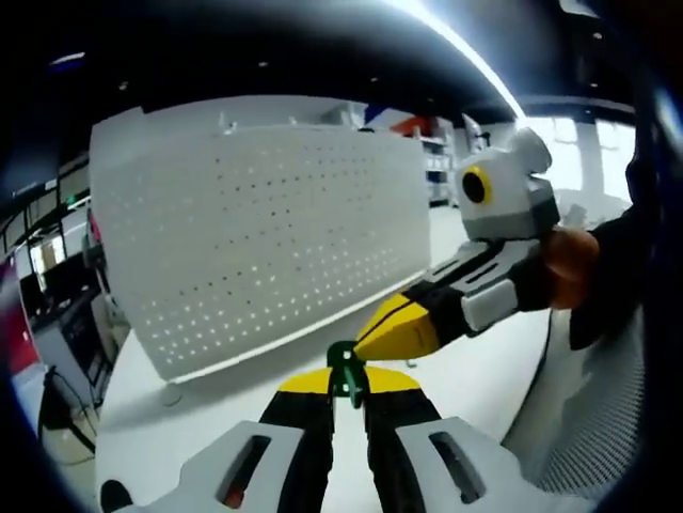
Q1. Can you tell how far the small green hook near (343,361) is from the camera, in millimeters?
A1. 123 millimetres

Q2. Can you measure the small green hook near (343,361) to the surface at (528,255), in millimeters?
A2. 124 millimetres

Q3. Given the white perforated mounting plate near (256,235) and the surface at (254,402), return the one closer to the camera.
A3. the surface at (254,402)

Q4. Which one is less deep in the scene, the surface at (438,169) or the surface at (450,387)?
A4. the surface at (450,387)

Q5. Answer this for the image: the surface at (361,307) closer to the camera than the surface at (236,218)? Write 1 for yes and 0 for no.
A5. 0

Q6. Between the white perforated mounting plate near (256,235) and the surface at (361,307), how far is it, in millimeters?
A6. 270 millimetres

